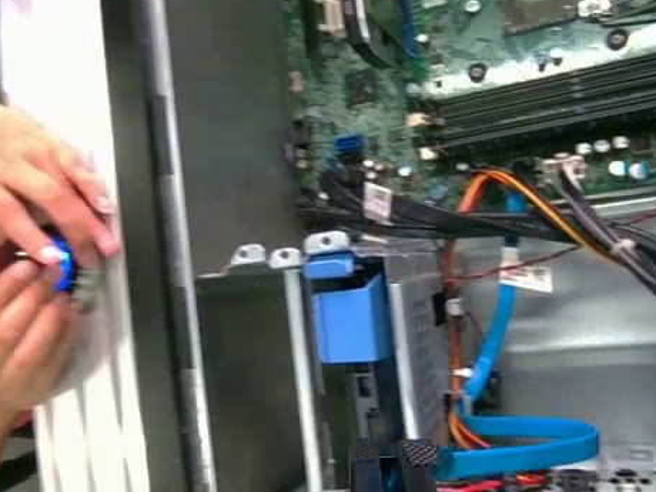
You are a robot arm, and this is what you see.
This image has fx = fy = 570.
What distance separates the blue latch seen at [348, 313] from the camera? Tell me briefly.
Its depth is about 20.6 cm.
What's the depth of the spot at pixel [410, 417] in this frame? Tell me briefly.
It's 20.9 cm away.
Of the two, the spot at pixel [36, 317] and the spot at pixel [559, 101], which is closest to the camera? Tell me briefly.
The spot at pixel [559, 101], I think.
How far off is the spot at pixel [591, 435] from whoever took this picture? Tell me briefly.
18.3 cm from the camera.
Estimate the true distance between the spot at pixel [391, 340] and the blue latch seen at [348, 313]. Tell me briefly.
Estimated: 2.1 cm.
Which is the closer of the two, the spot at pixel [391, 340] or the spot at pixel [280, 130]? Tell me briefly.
the spot at pixel [391, 340]
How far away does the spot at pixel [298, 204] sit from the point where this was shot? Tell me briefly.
It's about 34.7 cm away.
